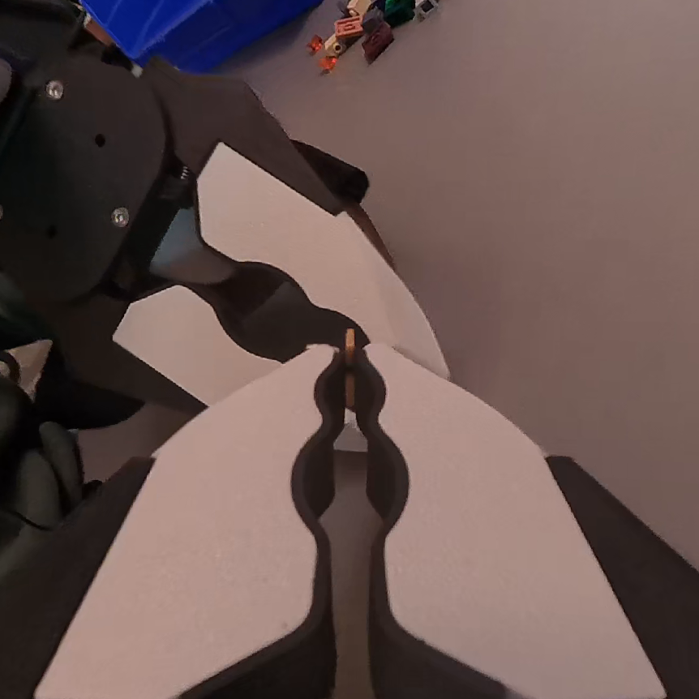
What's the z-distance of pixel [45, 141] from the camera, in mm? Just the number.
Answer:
198
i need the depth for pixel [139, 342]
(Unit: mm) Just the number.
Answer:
198
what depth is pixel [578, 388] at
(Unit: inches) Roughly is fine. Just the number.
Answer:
7
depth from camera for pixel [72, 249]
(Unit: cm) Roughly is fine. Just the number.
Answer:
20
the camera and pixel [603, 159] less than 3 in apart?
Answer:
No.
